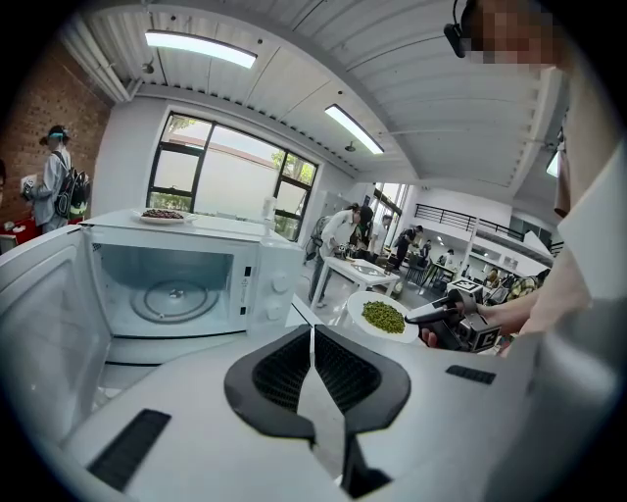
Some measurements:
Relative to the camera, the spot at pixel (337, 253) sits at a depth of 1.8 m.
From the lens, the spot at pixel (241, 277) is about 0.3 m away.
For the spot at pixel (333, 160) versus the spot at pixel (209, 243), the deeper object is the spot at pixel (333, 160).
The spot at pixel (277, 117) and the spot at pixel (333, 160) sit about 1.8 m from each other.
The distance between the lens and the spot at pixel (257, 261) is 0.3 m.
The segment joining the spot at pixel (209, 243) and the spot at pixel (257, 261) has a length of 0.1 m.
